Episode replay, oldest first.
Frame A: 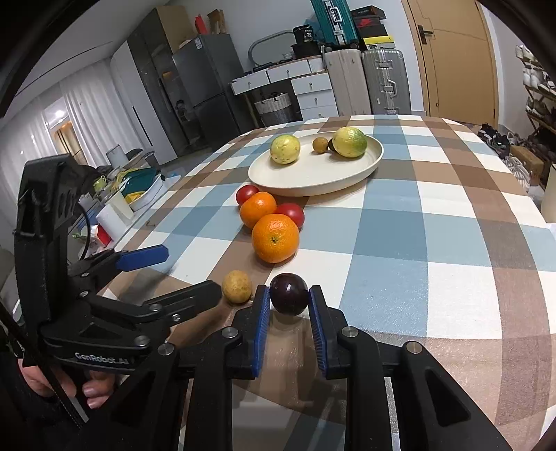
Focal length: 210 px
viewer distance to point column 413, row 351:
0.2 ft
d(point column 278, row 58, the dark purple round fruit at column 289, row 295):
8.1 ft
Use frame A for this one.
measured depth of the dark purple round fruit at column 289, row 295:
0.4 ft
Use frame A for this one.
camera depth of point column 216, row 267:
0.7 ft
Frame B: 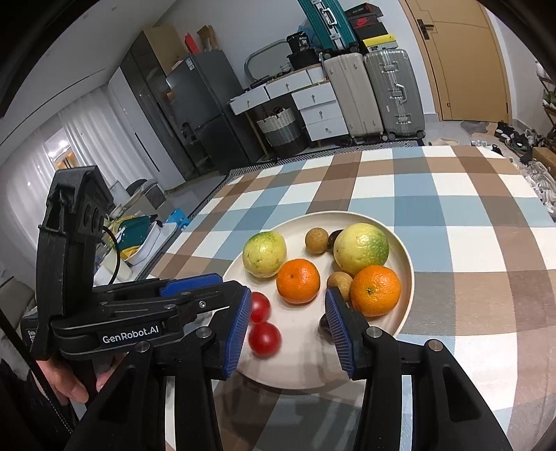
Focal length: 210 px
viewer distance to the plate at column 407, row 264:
0.5 ft
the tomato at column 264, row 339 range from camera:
0.5 ft
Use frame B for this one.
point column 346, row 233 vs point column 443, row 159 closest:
Point column 346, row 233
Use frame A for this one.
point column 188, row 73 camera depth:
5.3 ft
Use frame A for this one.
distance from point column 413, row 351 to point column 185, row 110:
9.9 ft
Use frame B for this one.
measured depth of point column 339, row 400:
0.4 ft
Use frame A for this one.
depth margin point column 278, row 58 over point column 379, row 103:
0.9 ft
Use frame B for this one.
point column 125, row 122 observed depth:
7.4 ft
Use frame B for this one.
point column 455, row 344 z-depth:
0.4 ft
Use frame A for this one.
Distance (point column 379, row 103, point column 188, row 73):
6.6 ft
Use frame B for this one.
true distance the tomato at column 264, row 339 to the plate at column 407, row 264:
0.4 ft
